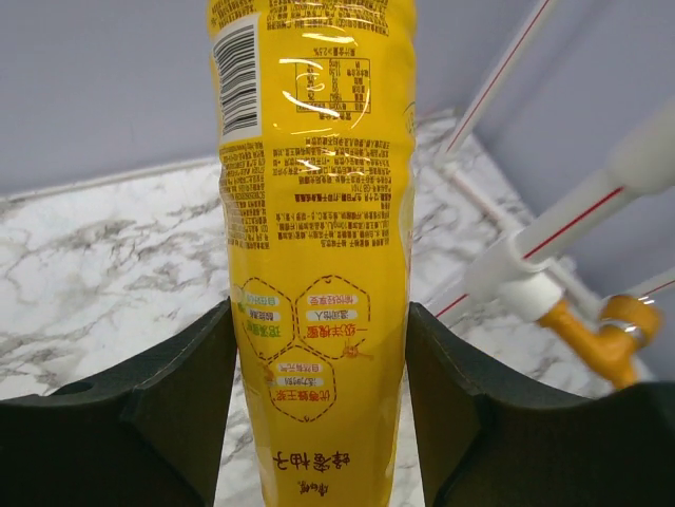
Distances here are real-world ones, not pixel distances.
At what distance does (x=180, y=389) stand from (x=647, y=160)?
223 millimetres

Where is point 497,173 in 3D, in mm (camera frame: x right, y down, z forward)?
(314, -170, 828)

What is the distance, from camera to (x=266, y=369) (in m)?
0.119

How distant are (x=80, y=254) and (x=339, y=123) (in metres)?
0.539

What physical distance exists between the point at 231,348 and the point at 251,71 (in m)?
0.082

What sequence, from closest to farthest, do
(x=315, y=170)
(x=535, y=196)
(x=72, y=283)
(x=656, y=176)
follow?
(x=315, y=170) → (x=656, y=176) → (x=72, y=283) → (x=535, y=196)

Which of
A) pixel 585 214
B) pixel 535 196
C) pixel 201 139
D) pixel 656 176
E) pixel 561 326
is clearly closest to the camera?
pixel 656 176

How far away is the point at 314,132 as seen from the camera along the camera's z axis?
0.348 ft

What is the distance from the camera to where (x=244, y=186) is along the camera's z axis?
11.3cm

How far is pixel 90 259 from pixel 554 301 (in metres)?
0.532

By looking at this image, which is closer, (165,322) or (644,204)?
(165,322)

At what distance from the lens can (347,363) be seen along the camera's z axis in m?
0.117

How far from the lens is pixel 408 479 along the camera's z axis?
50.4 cm

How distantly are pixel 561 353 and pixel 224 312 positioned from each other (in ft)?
2.202

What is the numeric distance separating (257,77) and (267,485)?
0.412ft

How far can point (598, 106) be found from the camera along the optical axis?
0.671m

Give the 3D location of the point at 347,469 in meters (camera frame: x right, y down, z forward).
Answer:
(0.002, 0.065, 0.127)

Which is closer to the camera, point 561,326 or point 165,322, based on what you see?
point 561,326

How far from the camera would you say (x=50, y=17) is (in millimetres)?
396

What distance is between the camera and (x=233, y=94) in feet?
0.368

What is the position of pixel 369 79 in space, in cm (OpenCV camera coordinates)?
(0.8, -4.7, 10.9)

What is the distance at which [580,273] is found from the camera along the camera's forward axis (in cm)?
77.0

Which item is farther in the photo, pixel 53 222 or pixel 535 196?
pixel 535 196
